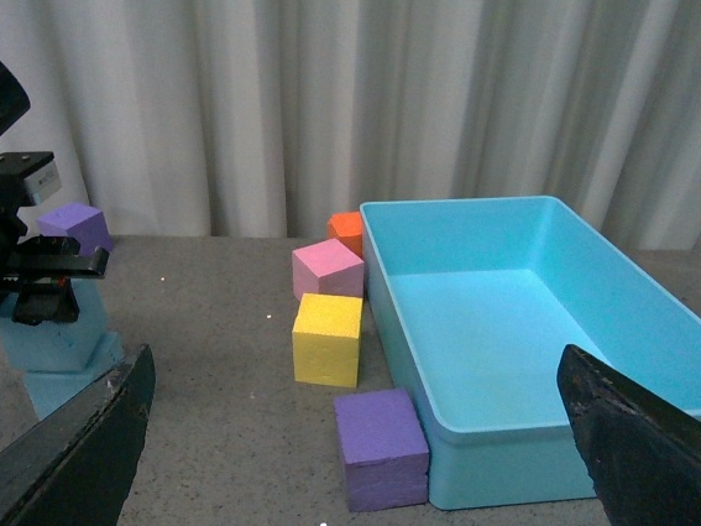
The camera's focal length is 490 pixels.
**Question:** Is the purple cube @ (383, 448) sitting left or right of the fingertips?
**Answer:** right

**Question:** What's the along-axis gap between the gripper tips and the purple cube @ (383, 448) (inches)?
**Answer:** 5.8 inches

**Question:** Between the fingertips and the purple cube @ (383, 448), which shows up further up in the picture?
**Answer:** the fingertips

